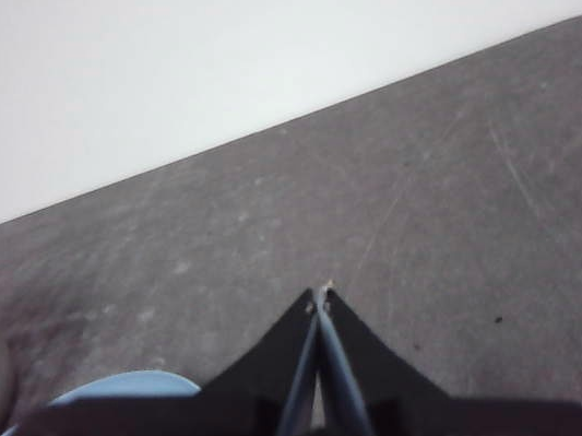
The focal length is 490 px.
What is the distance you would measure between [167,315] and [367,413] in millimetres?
388

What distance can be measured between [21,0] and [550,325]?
0.74 metres

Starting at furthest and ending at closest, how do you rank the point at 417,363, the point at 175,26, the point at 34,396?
the point at 175,26 → the point at 34,396 → the point at 417,363

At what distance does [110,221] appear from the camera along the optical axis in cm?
67.8

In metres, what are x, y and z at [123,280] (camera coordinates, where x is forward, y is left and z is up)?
(0.521, 0.172, -0.064)

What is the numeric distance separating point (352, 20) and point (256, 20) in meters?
0.14

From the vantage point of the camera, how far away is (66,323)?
48.8 cm

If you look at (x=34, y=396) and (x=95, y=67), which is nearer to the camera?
(x=34, y=396)

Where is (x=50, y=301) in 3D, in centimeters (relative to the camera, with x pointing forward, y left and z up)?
(54.0, 25.3, -8.7)

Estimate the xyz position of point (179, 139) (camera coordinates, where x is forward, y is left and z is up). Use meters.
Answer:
(0.784, 0.175, 0.124)

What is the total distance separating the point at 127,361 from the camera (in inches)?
15.93

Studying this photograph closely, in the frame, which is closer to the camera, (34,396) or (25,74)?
(34,396)

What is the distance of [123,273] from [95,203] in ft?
0.86

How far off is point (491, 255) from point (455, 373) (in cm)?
10.6

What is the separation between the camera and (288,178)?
0.59 meters

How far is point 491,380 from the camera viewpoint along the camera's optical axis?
26.9 centimetres

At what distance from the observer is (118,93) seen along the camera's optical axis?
744 mm

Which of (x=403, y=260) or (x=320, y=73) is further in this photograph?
(x=320, y=73)

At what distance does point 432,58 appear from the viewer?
2.417 ft

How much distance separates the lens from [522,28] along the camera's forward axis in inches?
28.33

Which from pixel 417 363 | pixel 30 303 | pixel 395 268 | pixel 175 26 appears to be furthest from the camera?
pixel 175 26

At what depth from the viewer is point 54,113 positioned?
754mm

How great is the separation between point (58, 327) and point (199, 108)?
39.3 cm
